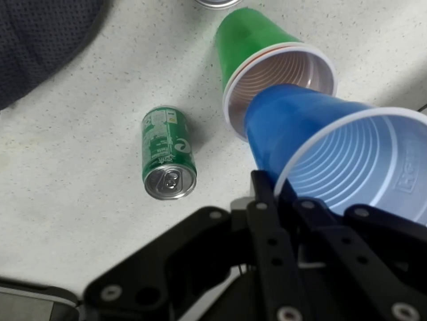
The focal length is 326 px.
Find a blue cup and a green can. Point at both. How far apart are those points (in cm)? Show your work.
Blue cup: pixel (298, 110), depth ≈ 16.6 cm
Green can: pixel (166, 138), depth ≈ 35.2 cm
Gap in the image plane ≈ 9.1 cm
Depth gap = 35.2 - 16.6 = 18.6 cm
Distance = sqrt(gap in the image plane^2 + depth gap^2) = sqrt(9.1^2 + 18.6^2) = 20.7 cm
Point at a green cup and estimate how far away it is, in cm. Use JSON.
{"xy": [247, 37], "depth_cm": 25.9}
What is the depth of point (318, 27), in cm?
35.5
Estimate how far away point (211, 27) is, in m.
0.337
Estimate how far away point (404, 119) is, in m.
0.157
